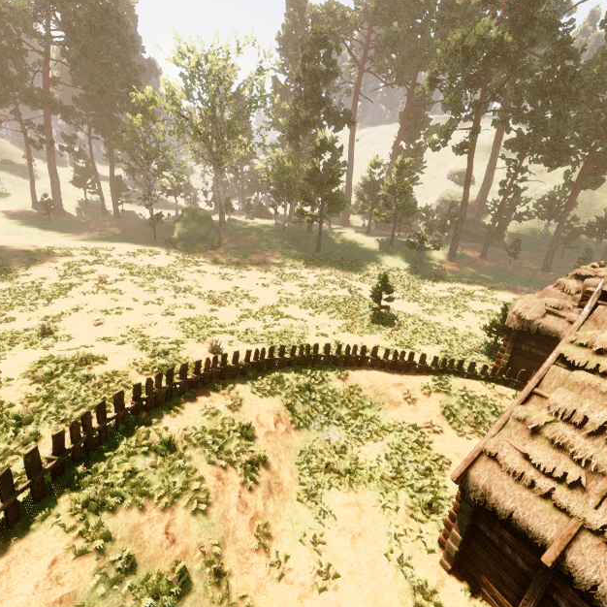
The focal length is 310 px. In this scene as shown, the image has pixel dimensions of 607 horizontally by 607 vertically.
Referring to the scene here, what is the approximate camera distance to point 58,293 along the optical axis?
20746mm

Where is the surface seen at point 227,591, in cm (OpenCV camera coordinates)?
(-183, 691, 742)

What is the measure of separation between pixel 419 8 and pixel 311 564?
6281cm

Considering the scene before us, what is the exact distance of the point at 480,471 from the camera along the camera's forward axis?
297 inches

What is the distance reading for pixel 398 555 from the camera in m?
8.89

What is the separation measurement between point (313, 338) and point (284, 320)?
3.48 meters

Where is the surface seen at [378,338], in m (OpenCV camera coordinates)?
(4.79, 2.25, 19.72)

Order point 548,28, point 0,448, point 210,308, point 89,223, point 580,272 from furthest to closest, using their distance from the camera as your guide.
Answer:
point 89,223 > point 548,28 > point 210,308 > point 580,272 > point 0,448

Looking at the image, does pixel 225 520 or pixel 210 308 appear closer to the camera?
pixel 225 520

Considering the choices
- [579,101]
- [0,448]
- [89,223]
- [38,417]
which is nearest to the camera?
[0,448]

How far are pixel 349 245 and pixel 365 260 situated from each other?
219 inches

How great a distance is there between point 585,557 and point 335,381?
10322mm

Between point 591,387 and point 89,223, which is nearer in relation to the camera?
point 591,387

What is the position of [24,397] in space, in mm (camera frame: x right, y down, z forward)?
(-8723, 2930, 9721)

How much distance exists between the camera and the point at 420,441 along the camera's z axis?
43.6ft

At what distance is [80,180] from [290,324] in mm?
52893

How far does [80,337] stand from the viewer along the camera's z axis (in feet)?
52.2

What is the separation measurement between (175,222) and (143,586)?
133ft

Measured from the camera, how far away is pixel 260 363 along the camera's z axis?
47.4 feet

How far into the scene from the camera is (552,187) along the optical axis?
212 ft

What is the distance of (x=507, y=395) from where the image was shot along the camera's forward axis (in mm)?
15126

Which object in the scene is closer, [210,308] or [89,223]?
[210,308]

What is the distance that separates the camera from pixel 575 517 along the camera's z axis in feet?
20.2
